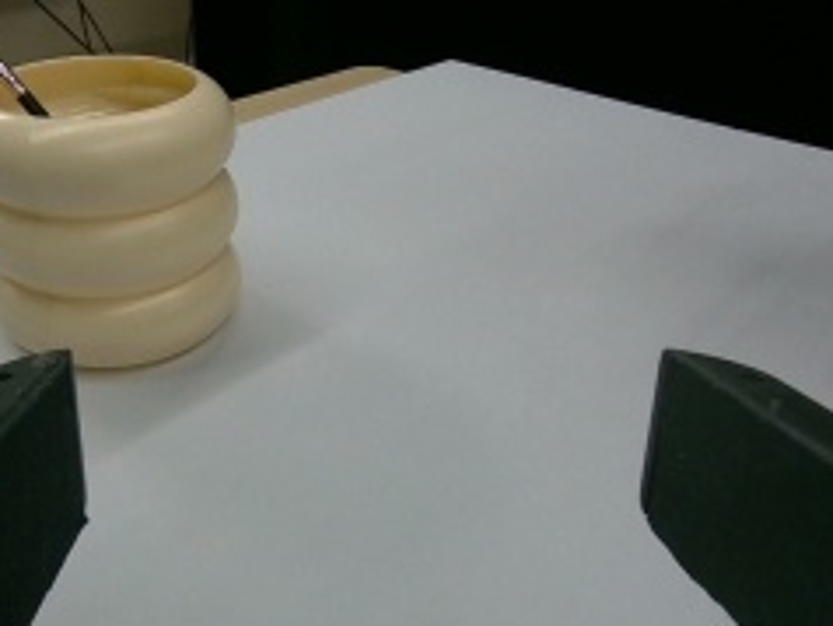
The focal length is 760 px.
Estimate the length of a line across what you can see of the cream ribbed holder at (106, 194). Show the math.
Real size ≈ 12.9 cm
Edge pixels: (89, 56), (102, 364)
Size in pixels = √((102 - 89)² + (364 - 56)²) = 308 px
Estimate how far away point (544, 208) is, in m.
0.444
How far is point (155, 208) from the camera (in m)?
0.269
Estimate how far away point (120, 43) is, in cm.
186.6
